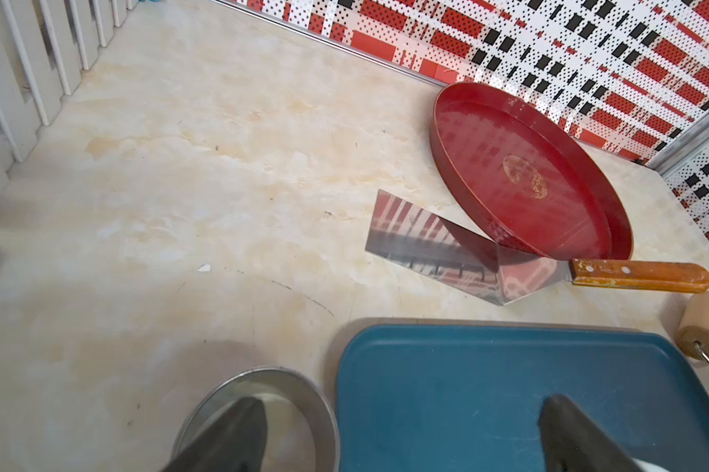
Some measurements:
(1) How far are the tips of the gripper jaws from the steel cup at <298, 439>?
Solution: 4.8 inches
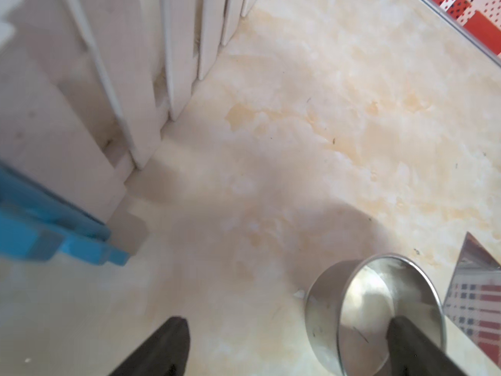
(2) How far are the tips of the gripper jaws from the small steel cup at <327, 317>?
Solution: 1.7 inches
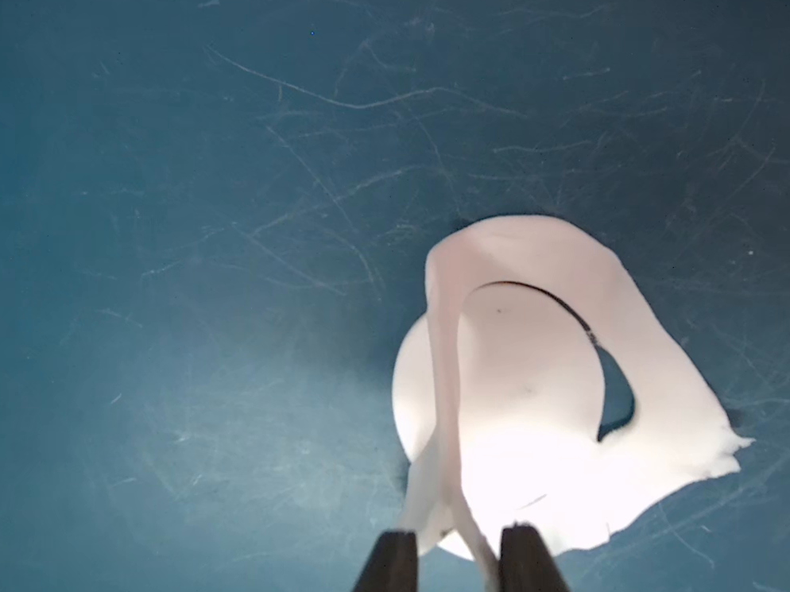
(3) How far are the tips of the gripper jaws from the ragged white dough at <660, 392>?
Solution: 3.7 inches
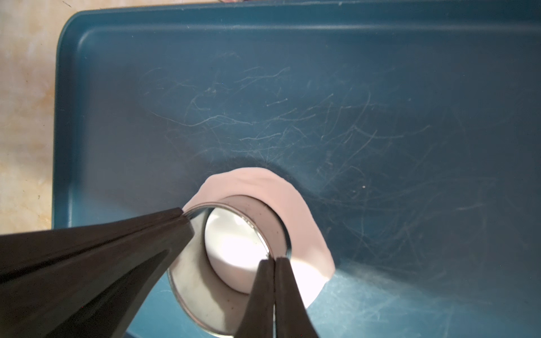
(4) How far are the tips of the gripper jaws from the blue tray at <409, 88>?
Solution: 4.4 inches
